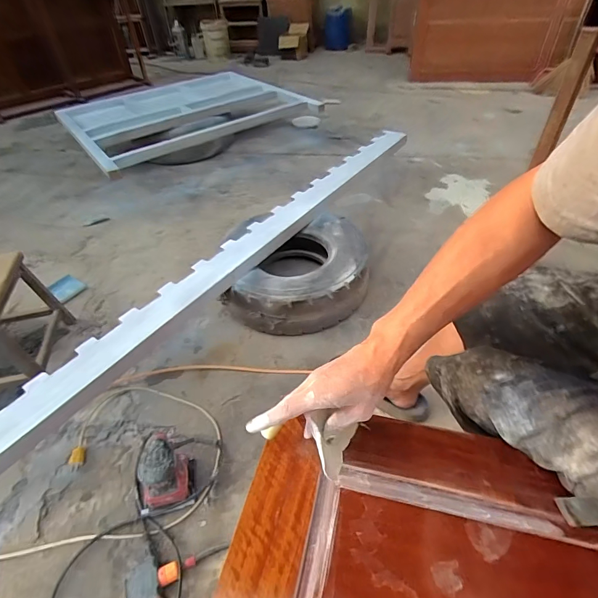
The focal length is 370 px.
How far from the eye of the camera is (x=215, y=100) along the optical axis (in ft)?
6.811

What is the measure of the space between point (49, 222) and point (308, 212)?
1.276 metres

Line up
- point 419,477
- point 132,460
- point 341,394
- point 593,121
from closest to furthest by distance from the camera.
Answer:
1. point 593,121
2. point 341,394
3. point 419,477
4. point 132,460

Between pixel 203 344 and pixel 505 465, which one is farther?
pixel 203 344

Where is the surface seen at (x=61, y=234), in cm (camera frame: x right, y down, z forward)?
(-106.6, -28.9, 165.0)

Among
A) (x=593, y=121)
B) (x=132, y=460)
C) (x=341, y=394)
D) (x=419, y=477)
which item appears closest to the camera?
(x=593, y=121)

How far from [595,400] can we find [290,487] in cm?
35.2

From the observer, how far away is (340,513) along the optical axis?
16.01 inches

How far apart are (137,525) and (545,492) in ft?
2.532

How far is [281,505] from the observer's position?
1.365ft

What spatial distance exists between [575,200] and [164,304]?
89.7cm

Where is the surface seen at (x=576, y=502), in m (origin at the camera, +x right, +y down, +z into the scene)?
(0.289, 0.211, 0.383)

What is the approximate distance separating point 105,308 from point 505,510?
129.7cm

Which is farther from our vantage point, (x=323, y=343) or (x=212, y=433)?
(x=323, y=343)

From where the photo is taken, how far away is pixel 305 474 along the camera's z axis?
17.36 inches

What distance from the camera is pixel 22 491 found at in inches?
33.32

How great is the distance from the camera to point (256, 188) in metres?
1.810

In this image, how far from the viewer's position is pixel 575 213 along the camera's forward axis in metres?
0.307

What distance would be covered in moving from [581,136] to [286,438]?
0.438m

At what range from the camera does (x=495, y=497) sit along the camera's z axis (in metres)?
0.415

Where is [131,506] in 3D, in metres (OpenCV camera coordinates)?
(-0.369, 0.455, 0.807)

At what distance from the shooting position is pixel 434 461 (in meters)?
0.447

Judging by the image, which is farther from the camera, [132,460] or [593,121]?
[132,460]
